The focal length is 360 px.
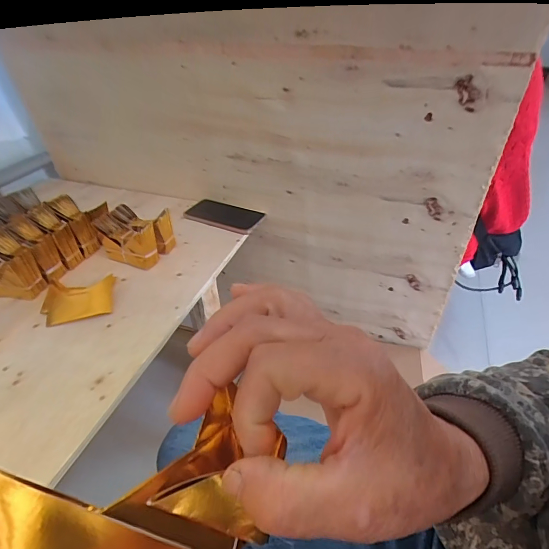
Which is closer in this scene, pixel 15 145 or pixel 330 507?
pixel 330 507

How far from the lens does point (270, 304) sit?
0.552ft

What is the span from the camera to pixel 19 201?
2.347 feet

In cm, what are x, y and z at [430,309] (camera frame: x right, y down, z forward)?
(34.4, 7.7, 80.1)

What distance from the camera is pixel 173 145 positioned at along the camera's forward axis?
2.399 feet

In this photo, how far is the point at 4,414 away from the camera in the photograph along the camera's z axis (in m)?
0.42

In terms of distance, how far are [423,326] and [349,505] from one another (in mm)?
791

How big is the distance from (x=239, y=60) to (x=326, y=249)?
1.294 ft

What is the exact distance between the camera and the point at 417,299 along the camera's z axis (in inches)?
31.33

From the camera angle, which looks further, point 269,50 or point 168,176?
point 168,176

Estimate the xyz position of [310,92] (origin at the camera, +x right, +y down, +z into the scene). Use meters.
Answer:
(0.058, -0.291, 0.580)

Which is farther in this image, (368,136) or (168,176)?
(168,176)

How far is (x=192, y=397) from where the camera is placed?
143 millimetres

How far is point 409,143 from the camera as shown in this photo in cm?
58.2

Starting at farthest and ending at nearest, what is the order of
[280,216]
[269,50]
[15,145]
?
[15,145] → [280,216] → [269,50]

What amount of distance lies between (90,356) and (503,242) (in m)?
0.91

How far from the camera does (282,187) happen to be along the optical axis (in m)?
0.72

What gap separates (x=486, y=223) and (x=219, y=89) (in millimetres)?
640

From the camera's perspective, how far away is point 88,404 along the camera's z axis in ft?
1.40

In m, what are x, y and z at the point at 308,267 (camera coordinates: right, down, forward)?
(0.079, -0.017, 0.846)

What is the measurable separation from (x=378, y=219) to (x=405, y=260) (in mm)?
105

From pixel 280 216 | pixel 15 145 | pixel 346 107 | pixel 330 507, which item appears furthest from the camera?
pixel 15 145

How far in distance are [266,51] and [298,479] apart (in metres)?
0.58
